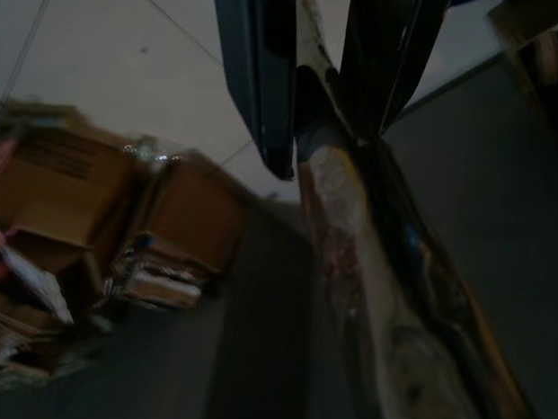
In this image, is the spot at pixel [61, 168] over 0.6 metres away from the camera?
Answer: Yep
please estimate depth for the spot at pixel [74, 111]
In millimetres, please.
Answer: 993 millimetres
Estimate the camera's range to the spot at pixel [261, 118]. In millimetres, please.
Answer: 74 millimetres
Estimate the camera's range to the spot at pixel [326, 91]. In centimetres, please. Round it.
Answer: 7 centimetres
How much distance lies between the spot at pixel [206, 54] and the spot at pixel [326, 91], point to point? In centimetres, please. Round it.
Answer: 88 centimetres
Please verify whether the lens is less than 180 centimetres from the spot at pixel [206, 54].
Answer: Yep
